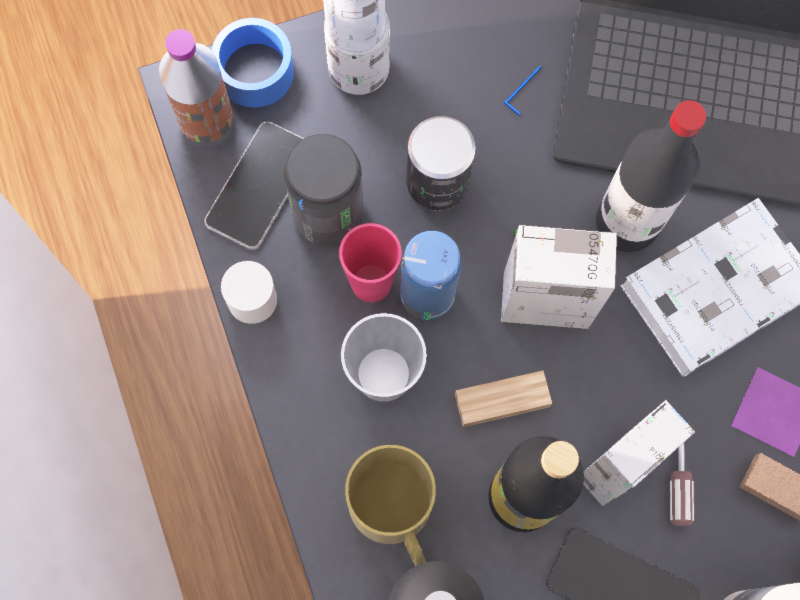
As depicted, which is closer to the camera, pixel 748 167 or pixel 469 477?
pixel 469 477

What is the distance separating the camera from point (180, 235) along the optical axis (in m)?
2.249

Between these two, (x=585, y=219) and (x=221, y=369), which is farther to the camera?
(x=221, y=369)

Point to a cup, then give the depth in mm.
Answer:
(370, 260), 1393 mm

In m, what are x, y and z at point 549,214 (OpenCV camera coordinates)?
(0.176, -0.101, 1.431)

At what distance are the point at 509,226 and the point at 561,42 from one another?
24.8cm

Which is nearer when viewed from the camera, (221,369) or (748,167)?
(748,167)

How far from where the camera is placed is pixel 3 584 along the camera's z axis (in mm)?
1071

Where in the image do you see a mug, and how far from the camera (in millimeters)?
(391, 496), 1336 millimeters

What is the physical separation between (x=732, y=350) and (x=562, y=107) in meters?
0.349

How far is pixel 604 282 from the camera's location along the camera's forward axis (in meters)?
1.233

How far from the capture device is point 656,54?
147.5 centimetres

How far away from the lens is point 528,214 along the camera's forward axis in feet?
4.693

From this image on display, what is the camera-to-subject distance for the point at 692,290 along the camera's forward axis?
137.2 cm

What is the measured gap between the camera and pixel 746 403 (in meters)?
1.371

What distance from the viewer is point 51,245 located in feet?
7.350

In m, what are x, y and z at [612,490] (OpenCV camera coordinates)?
(0.219, 0.196, 1.252)

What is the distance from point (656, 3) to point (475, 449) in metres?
0.585

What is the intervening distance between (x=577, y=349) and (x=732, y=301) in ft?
0.594
